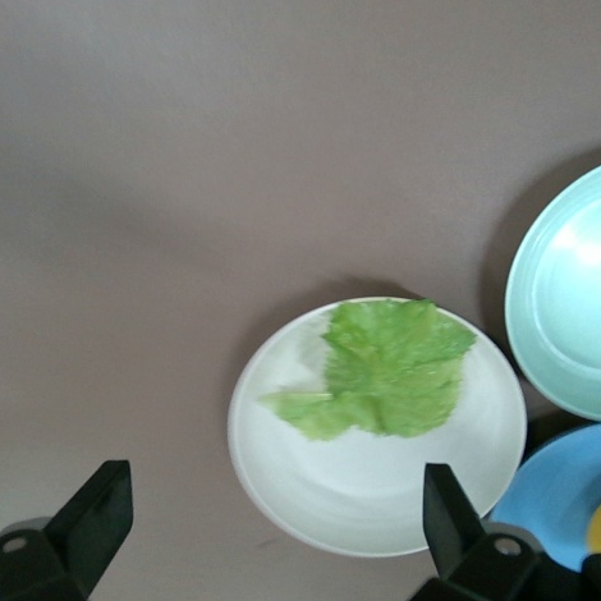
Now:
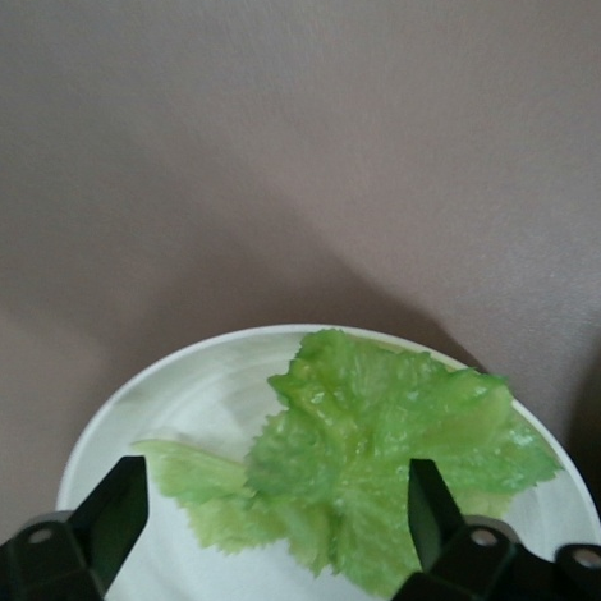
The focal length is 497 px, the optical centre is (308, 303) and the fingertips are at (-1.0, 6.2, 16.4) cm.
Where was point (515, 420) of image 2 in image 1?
[441, 316]
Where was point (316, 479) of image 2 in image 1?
[360, 383]
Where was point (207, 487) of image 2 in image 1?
[303, 410]
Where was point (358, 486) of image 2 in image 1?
[382, 380]
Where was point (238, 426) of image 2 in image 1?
[310, 371]
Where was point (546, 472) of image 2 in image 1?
[469, 339]
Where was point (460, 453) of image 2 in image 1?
[422, 341]
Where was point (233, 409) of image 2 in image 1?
[304, 363]
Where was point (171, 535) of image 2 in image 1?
[290, 446]
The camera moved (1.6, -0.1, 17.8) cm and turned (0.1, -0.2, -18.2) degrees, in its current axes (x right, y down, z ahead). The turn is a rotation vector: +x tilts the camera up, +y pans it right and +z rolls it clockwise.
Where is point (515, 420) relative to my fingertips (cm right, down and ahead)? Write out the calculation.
In image 1: (441, 316)
Lens distortion: small
With the camera's turn undone = (441, 316) rotated by (-0.1, 0.2, 18.2) degrees = (432, 358)
Parallax in x = 432 - 515 = -83 px
Pixels from centre = 432 - 308 = 124 px
Depth = (focal length × move right - pixels from centre × move ahead) / parallax = (497 × 1.6 - 124 × 17.8) / (-83) = (795.2 - 2207.2) / (-83) = -1412 / (-83) = 17.0 cm
Right of the camera = (x - centre x) × depth / focal length = (515 - 308) × 17.0 / 497 = 7.1 cm
Down from the camera = (y - centre y) × depth / focal length = (420 - 303) × 17.0 / 497 = 4.0 cm
Offset = (right, down, depth) - fingertips = (7.1, 4.0, 17.0) - (-1.0, 6.2, 16.4) = (8.1, -2.2, 0.6) cm
Between the fingers? no
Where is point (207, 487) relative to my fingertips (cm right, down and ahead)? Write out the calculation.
In image 1: (303, 410)
Lens distortion: small
With the camera's turn undone = (303, 410) rotated by (-0.1, 0.2, 18.2) degrees = (271, 404)
Parallax in y = 404 - 487 = -83 px
Pixels from centre = 404 - 303 = 101 px
Depth = (focal length × move down - pixels from centre × move ahead) / parallax = (497 × (-0.1) - 101 × 17.8) / (-83) = (-49.7 - 1797.8) / (-83) = -1847.5 / (-83) = 22.3 cm
Right of the camera = (x - centre x) × depth / focal length = (207 - 308) × 22.3 / 497 = -4.5 cm
Down from the camera = (y - centre y) × depth / focal length = (487 - 303) × 22.3 / 497 = 8.3 cm
Offset = (right, down, depth) - fingertips = (-4.5, 8.3, 22.3) - (-1.0, 6.2, 16.4) = (-3.5, 2.1, 5.9) cm
Between the fingers? no
